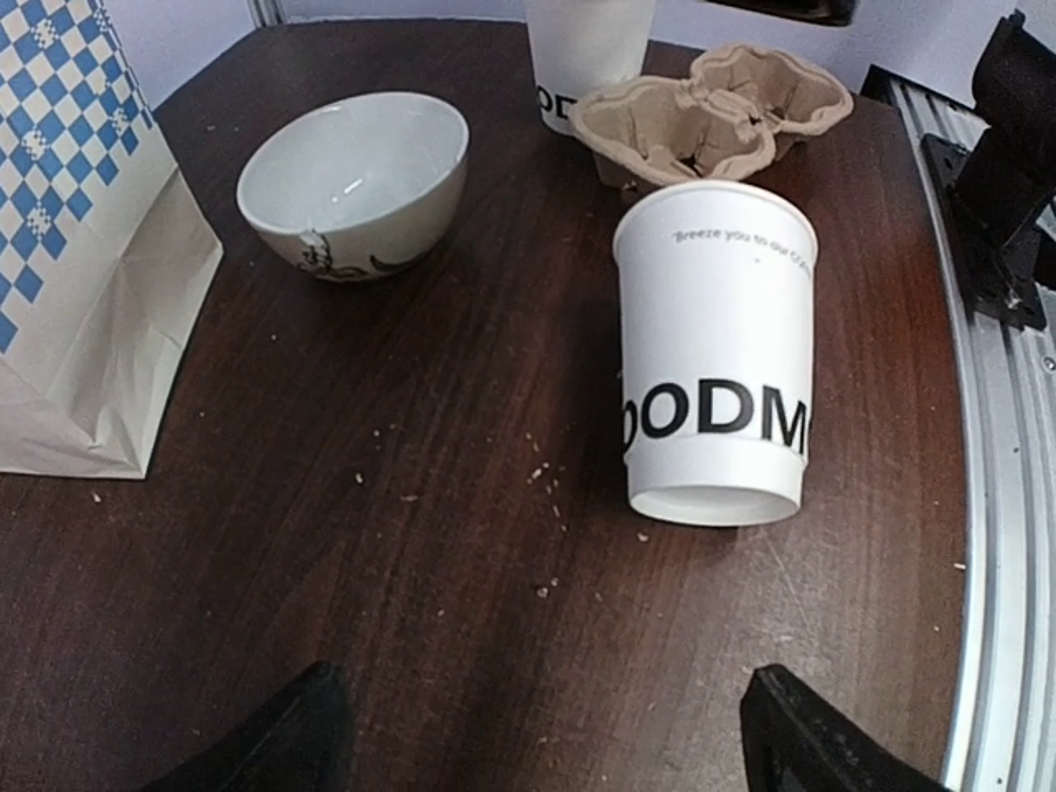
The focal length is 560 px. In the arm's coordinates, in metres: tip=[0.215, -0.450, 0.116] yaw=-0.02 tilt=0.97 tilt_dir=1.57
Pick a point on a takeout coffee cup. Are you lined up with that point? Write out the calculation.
Takeout coffee cup: pixel (716, 256)
Going straight down, the gripper lands at: (554, 706)
Error right in the picture ≈ 0.056 m
Error up in the picture ≈ 0.134 m
Picture right, in the arm's axes = (cos(yaw), sin(yaw)) = (cos(-0.02), sin(-0.02)) = (1.000, -0.020)
Picture up, in the arm's axes = (-sin(yaw), cos(yaw)) = (0.020, 1.000)
Move = error right × picture right + error up × picture up = 0.056 × (1.000, -0.020) + 0.134 × (0.020, 1.000) = (0.059, 0.133) m
Goal = tip + move = (0.215, -0.450) + (0.059, 0.133) = (0.274, -0.317) m
Length of the move = √(0.059² + 0.133²) = 0.145 m
Lined up (within 0.02 m)? 0.145 ≥ 0.02, so no
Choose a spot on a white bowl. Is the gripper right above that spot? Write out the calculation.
White bowl: pixel (350, 190)
Going straight down, the gripper lands at: (554, 706)
Error right in the picture ≈ -0.113 m
Error up in the picture ≈ 0.248 m
Picture right, in the arm's axes = (cos(yaw), sin(yaw)) = (cos(-0.02), sin(-0.02)) = (1.000, -0.020)
Picture up, in the arm's axes = (-sin(yaw), cos(yaw)) = (0.020, 1.000)
Move = error right × picture right + error up × picture up = -0.113 × (1.000, -0.020) + 0.248 × (0.020, 1.000) = (-0.108, 0.250) m
Goal = tip + move = (0.215, -0.450) + (-0.108, 0.250) = (0.107, -0.200) m
Length of the move = √((-0.108)² + 0.250²) = 0.272 m
Lined up (within 0.02 m)? 0.272 ≥ 0.02, so no
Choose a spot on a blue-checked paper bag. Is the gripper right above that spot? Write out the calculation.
Blue-checked paper bag: pixel (108, 246)
Going straight down, the gripper lands at: (554, 706)
Error right in the picture ≈ -0.198 m
Error up in the picture ≈ 0.157 m
Picture right, in the arm's axes = (cos(yaw), sin(yaw)) = (cos(-0.02), sin(-0.02)) = (1.000, -0.020)
Picture up, in the arm's axes = (-sin(yaw), cos(yaw)) = (0.020, 1.000)
Move = error right × picture right + error up × picture up = -0.198 × (1.000, -0.020) + 0.157 × (0.020, 1.000) = (-0.195, 0.161) m
Goal = tip + move = (0.215, -0.450) + (-0.195, 0.161) = (0.020, -0.289) m
Length of the move = √((-0.195)² + 0.161²) = 0.253 m
Lined up (within 0.02 m)? 0.253 ≥ 0.02, so no
